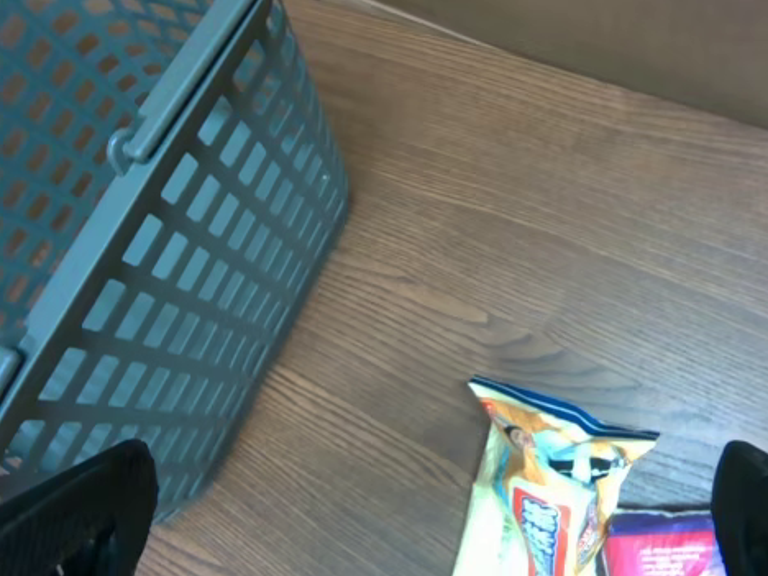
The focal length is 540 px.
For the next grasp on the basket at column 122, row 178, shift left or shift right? Going by the photo, left.
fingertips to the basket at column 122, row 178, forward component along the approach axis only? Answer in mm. Something like 153 millimeters.
